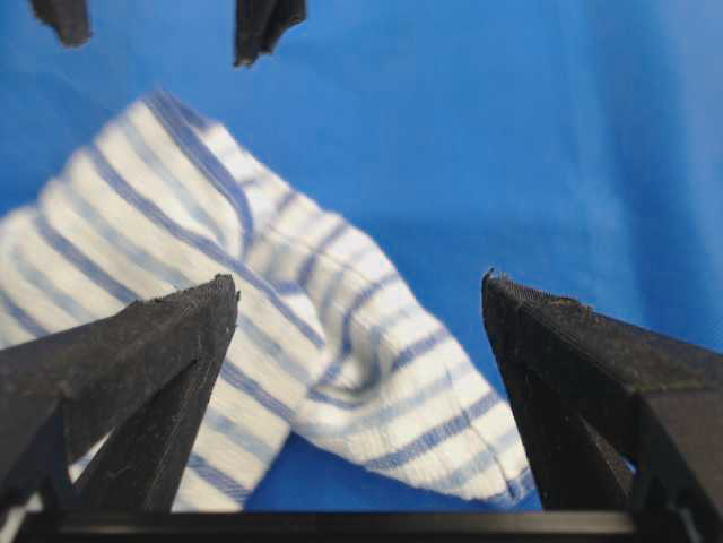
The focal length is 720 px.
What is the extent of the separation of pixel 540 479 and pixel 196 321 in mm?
70

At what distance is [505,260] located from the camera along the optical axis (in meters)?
0.258

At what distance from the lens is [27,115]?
289 mm

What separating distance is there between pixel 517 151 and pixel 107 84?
0.545 ft

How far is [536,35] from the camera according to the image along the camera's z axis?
28.9cm

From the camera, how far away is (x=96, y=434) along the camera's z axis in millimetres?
99

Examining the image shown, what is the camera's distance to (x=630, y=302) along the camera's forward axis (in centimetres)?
25.2

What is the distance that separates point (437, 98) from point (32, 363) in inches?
8.24

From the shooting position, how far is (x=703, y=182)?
255 millimetres

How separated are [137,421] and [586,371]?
81 millimetres

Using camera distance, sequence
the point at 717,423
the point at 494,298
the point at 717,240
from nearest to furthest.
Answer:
the point at 717,423 → the point at 494,298 → the point at 717,240

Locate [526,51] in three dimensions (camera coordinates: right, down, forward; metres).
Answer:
(0.071, -0.085, 0.286)

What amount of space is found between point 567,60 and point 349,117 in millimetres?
89

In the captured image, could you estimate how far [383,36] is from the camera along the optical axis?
0.294 meters

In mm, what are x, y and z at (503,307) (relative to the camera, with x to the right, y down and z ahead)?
(31, 8, 146)

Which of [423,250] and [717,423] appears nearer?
[717,423]

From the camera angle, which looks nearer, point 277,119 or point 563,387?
point 563,387

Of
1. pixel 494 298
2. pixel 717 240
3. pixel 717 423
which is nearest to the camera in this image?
pixel 717 423

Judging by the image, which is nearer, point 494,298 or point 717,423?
point 717,423

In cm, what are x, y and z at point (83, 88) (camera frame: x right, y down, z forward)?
(-10.8, -7.2, 29.2)

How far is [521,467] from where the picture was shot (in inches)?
8.72

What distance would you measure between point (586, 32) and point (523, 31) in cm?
2.5

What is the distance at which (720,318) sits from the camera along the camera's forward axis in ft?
0.768
